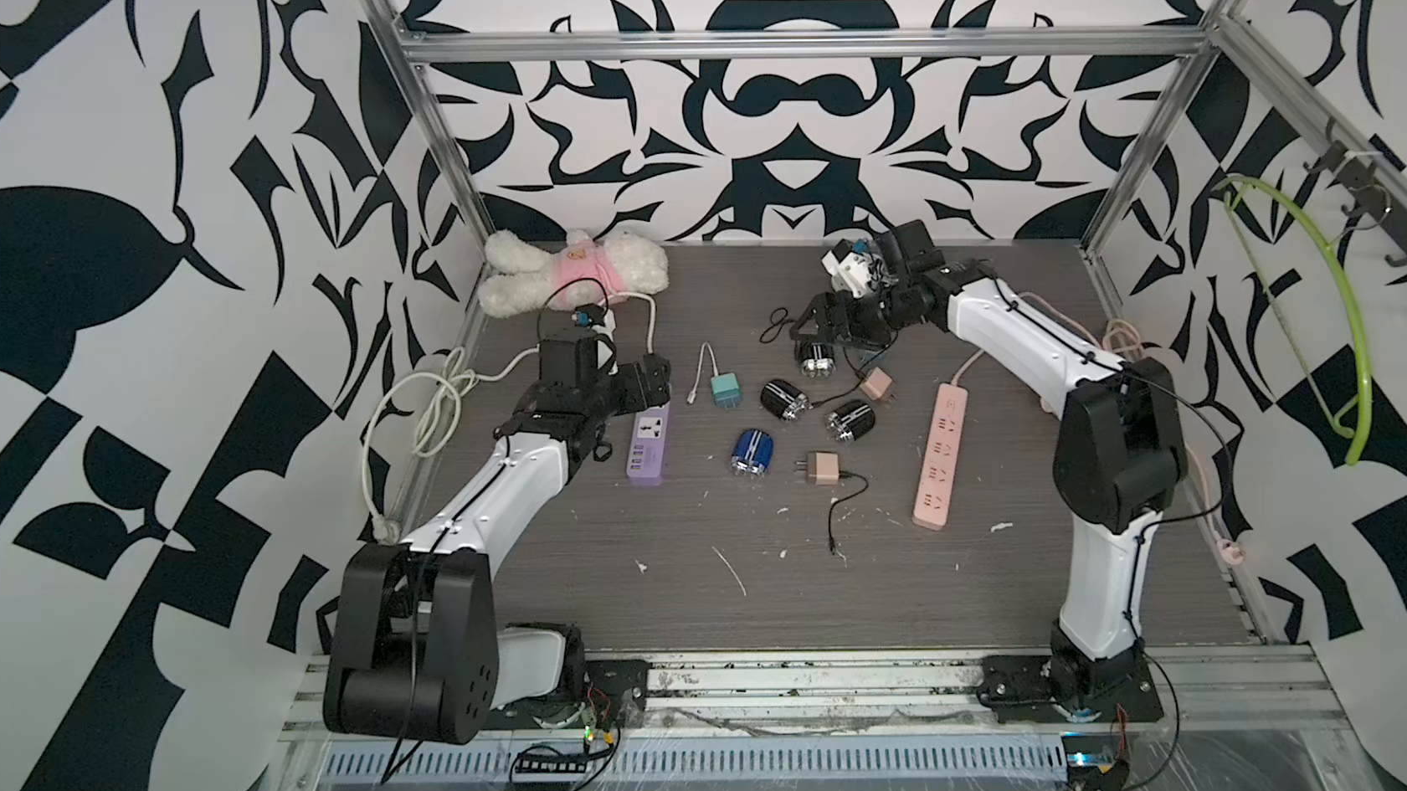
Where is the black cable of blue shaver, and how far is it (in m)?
(844, 473), 0.921 m
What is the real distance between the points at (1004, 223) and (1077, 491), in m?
0.783
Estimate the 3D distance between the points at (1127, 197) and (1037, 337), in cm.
72.8
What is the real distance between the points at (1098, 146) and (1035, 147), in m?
0.108
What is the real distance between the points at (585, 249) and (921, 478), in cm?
66.3
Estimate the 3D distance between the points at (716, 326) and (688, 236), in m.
0.249
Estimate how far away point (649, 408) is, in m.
0.799
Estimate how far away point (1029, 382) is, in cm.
60.5
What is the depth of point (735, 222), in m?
1.221
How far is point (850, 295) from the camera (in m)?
0.826
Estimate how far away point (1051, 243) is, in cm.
126.7
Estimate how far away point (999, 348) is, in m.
0.631
